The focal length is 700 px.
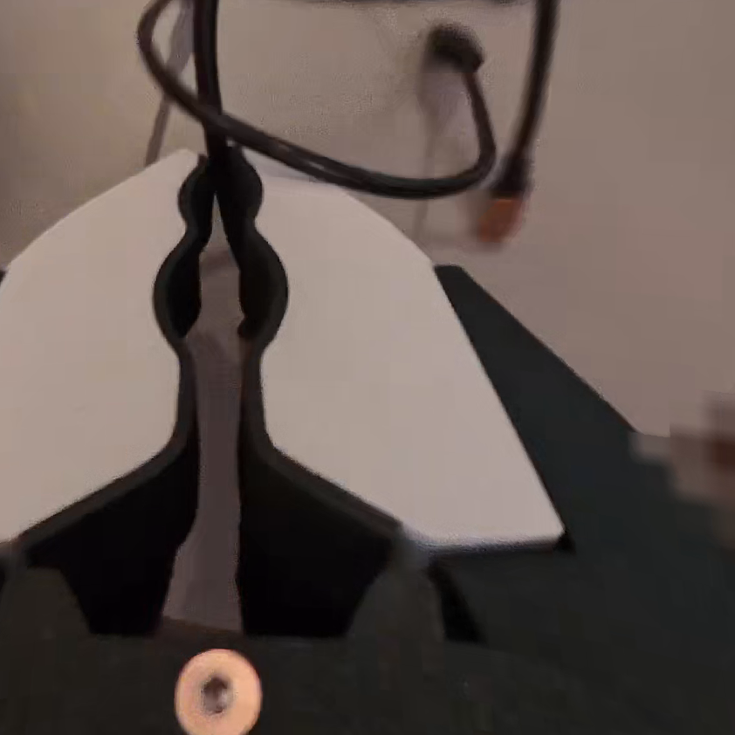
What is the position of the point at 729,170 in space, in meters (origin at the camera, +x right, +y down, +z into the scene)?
(0.119, -0.070, 0.257)

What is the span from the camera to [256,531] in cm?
8.1

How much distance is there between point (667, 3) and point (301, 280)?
0.23 m

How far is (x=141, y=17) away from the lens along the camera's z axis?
0.19 meters

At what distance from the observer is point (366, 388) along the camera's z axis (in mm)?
82

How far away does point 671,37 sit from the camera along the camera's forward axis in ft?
0.83

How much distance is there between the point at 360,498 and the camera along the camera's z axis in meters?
0.07

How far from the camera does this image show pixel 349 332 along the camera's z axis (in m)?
0.09

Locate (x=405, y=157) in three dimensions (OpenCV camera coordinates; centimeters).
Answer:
(1.1, -6.7, 22.1)

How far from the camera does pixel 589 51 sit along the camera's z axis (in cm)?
24.3

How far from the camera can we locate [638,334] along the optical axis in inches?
9.61

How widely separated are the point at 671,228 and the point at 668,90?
0.05m

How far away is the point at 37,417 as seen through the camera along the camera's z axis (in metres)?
0.07

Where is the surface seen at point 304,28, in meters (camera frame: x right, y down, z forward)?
(-0.020, -0.109, 0.211)
